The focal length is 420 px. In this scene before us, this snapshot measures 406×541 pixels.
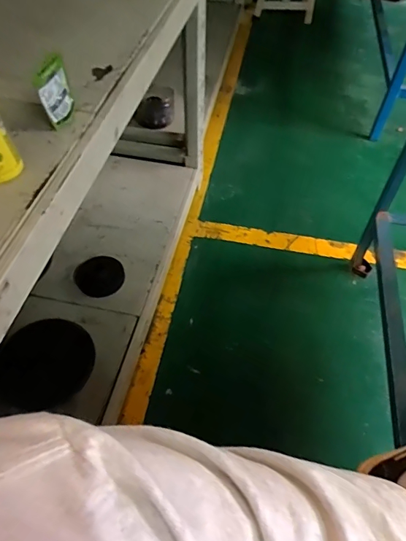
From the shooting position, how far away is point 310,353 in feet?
4.033

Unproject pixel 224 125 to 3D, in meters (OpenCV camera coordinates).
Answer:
(0.096, -0.644, 1.846)

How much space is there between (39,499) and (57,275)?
3.691 feet

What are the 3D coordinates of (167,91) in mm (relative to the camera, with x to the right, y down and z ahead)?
(-133, -675, 1565)

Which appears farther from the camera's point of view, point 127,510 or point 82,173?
point 82,173

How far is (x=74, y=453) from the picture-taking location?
142 millimetres

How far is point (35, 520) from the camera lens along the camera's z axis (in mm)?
124

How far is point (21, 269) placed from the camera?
48.8cm

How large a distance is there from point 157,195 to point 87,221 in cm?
24.9

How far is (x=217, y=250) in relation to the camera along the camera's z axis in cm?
141.7

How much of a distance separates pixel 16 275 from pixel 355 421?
96.1 cm

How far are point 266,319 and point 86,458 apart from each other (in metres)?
1.163

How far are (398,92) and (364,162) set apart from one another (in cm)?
29.5

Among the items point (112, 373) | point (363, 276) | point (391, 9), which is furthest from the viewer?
point (391, 9)

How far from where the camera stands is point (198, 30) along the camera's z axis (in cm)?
118.2

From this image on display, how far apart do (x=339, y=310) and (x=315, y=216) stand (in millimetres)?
380

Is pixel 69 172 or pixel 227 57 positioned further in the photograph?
pixel 227 57

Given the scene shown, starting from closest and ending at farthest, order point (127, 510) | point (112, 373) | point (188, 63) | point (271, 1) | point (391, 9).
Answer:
point (127, 510)
point (112, 373)
point (188, 63)
point (391, 9)
point (271, 1)

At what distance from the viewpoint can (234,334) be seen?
1241 mm

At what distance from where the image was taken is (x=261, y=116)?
1.804m

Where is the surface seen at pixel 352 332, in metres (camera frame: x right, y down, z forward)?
(0.454, 0.188, 1.264)

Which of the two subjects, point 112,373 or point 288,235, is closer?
point 112,373

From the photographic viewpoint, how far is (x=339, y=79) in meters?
2.045
